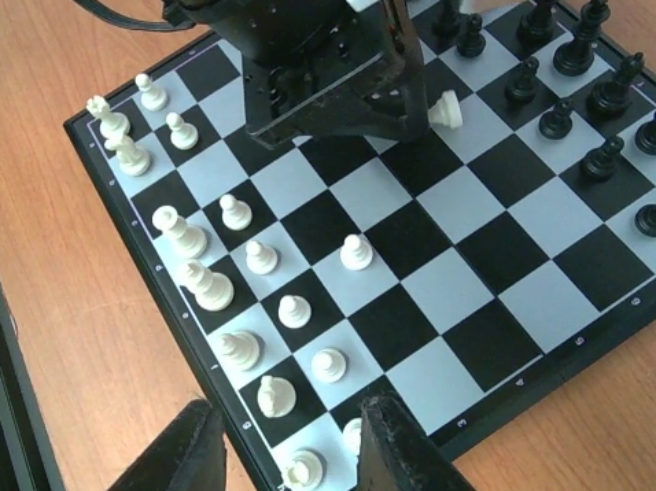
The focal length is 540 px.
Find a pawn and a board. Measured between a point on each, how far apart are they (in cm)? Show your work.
Pawn: at (445, 113), depth ≈ 28.7 cm
Board: at (504, 376), depth ≈ 24.0 cm
Difference across the image ≈ 13.0 cm
Depth difference = 28.7 - 24.0 = 4.7 cm
Straight-line distance = √(difference across the image² + depth difference²) = √(13.0² + 4.7²) = 13.8 cm
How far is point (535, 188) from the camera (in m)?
0.267
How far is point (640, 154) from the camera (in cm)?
26.4
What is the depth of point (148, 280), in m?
0.289
